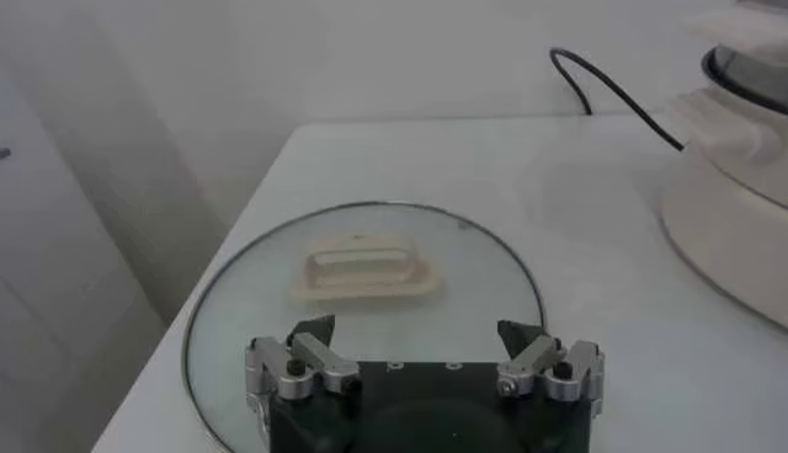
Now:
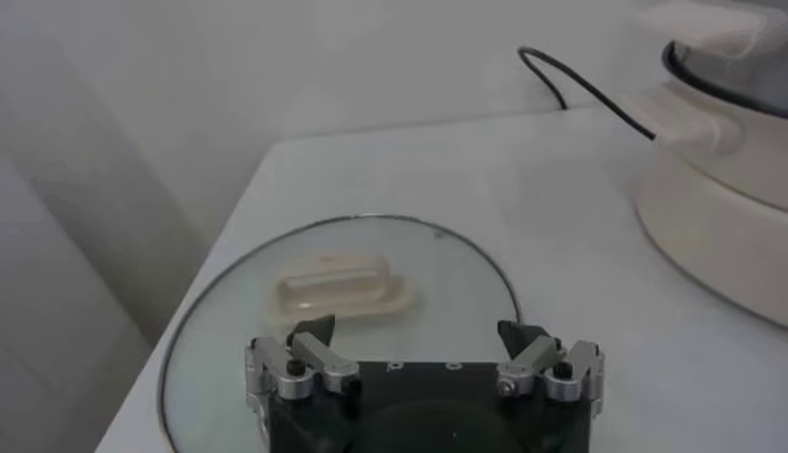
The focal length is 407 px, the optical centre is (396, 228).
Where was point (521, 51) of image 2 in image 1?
[553, 51]
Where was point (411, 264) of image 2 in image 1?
[435, 251]
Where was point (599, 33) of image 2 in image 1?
[631, 41]
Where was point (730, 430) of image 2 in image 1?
[749, 433]
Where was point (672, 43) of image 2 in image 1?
[714, 50]
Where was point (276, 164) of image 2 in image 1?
[301, 147]
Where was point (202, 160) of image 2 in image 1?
[226, 139]
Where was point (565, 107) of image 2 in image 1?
[590, 113]
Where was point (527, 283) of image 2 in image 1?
[549, 279]
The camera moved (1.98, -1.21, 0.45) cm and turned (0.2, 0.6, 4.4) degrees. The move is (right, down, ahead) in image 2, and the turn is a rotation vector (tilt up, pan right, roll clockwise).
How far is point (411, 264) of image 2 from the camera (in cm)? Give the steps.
In image 1: (435, 251)
Lens distortion: small
With the camera's turn undone = (435, 251) rotated by (-0.2, -0.6, -4.4) degrees = (432, 250)
Disparity in x = 432 - 411 = 21 px
Pixels from centre = 432 - 396 = 36 px
Depth = (focal length × move right - pixels from centre × move ahead) / disparity = (407 × 1.98 - 36 × 0.45) / 21 = (805.86 - 16.2) / 21 = 789.66 / 21 = 37.6 cm
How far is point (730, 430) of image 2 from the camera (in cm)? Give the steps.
In image 1: (749, 433)
Lens distortion: small
With the camera's turn undone = (749, 433) rotated by (-0.2, -0.6, -4.4) degrees = (757, 406)
Disparity in x = 757 - 730 = 27 px
Pixels from centre = 757 - 396 = 361 px
Depth = (focal length × move right - pixels from centre × move ahead) / disparity = (407 × 1.98 - 361 × 0.45) / 27 = (805.86 - 162.45) / 27 = 643.41 / 27 = 23.8 cm
